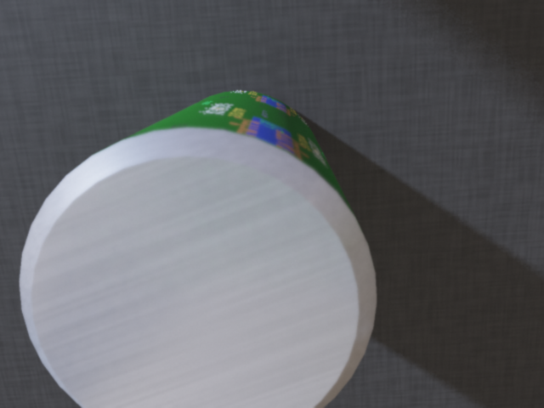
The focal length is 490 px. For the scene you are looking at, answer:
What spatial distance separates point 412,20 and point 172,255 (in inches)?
5.86

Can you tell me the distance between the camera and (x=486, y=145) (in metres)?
0.200

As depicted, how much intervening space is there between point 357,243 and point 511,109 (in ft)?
0.478

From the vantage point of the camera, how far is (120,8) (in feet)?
0.615

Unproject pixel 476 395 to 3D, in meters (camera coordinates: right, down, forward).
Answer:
(0.100, 0.094, 0.235)

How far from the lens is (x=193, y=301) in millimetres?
86

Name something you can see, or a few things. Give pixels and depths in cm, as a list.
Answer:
- can (201, 267): 8.5 cm

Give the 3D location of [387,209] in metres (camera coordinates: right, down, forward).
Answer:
(0.050, 0.002, 0.209)

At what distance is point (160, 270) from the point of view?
0.278ft

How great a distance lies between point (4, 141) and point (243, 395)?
0.536 ft

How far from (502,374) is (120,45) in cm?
22.7

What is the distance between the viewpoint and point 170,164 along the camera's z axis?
8.0 cm

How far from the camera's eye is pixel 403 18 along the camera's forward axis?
0.187 metres

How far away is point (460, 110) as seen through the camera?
0.644ft

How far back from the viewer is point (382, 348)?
228 millimetres
